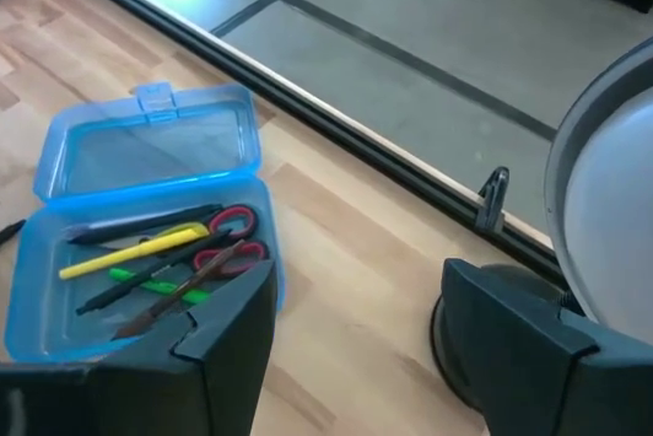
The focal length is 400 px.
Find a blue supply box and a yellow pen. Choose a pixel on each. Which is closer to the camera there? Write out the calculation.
Blue supply box: at (152, 154), depth: about 43.6 cm
Yellow pen: at (157, 245), depth: about 36.5 cm
Depths: 36.5 < 43.6
Closer to the camera: yellow pen
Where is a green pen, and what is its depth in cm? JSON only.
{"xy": [163, 288], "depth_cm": 35.6}
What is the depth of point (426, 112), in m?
1.638
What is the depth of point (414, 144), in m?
1.542
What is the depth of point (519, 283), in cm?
34.6
